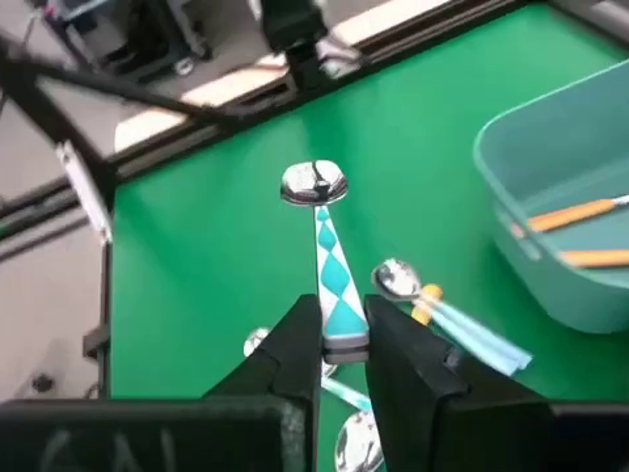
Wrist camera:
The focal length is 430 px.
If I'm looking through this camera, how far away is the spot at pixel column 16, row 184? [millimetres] 2402 millimetres.
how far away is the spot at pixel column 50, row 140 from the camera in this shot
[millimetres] 576 millimetres.
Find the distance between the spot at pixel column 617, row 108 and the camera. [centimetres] 39.7 centimetres.
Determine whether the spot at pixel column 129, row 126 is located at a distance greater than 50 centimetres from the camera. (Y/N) Y.
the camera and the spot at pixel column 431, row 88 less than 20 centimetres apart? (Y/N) N.
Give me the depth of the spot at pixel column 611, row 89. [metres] 0.381 metres.
